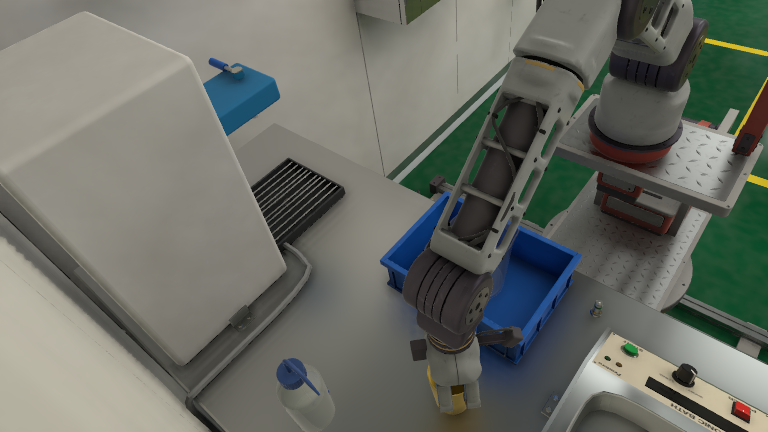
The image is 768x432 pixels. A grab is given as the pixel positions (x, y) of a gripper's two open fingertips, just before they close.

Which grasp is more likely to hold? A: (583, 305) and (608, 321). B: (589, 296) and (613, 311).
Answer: A

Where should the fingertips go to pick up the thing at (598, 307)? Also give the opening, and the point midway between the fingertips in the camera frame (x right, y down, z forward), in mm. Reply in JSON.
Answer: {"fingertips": [[595, 325], [597, 298]], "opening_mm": 58, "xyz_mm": [389, 175, 912]}

